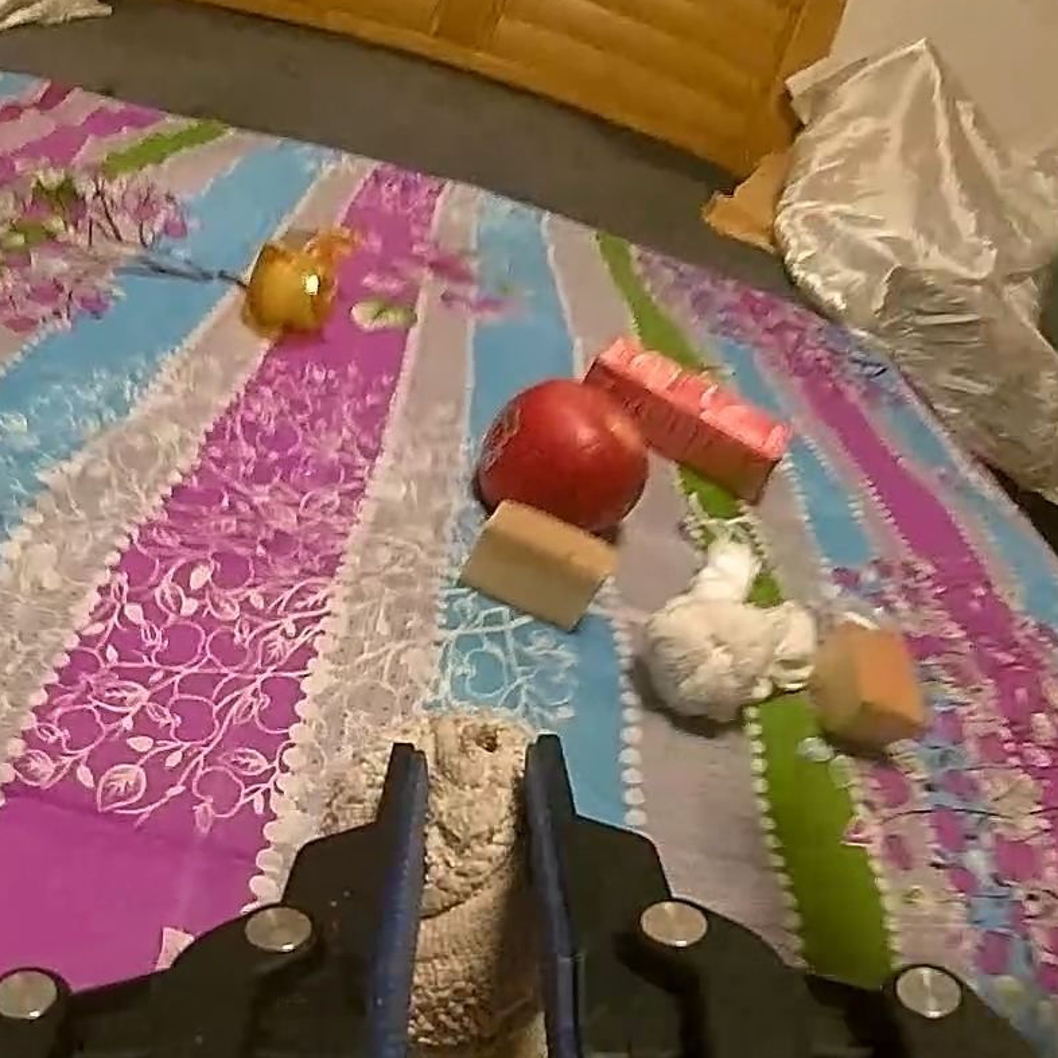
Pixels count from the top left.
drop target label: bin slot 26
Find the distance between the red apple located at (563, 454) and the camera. 35.8 cm
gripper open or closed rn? The gripper is open, with a gap between its jaws.
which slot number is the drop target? slot 26
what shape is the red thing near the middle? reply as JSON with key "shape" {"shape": "round"}
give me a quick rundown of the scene A gripper is over a colorful striped, patterned cloth with several small objects scattered on it, including a round red item, a pink box, blocks and a white bundle. A shiny yellow item sits off to the left. Behind the cloth there's a wooden panel, with a shiny silvery sheet or bag on the right.
